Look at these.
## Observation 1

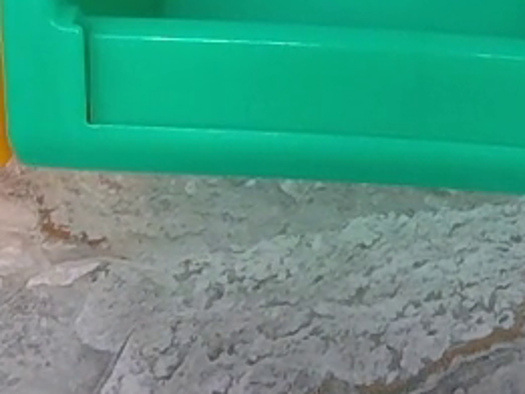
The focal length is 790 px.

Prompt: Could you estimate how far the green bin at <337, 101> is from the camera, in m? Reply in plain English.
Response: Maybe 0.141 m.

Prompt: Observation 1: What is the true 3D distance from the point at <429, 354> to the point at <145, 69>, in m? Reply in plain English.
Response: About 0.077 m, straight-line.

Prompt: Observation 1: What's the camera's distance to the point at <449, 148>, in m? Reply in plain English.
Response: It's 0.141 m away.

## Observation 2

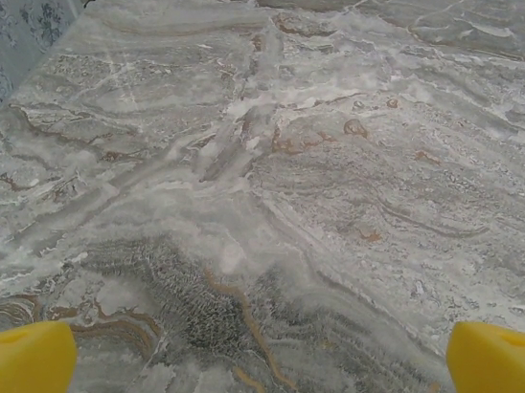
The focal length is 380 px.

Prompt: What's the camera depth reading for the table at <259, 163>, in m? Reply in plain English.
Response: That's 0.210 m.

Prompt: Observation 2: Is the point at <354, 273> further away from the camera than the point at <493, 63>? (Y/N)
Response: N

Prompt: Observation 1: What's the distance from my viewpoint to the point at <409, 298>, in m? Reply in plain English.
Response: Approximately 0.162 m.

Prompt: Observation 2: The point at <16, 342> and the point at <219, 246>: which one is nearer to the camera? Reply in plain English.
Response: the point at <16, 342>

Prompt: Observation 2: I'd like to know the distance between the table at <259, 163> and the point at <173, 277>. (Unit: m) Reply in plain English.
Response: Estimated: 0.079 m.

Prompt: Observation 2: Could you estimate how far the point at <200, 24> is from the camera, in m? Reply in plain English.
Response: The point at <200, 24> sits about 0.309 m away.

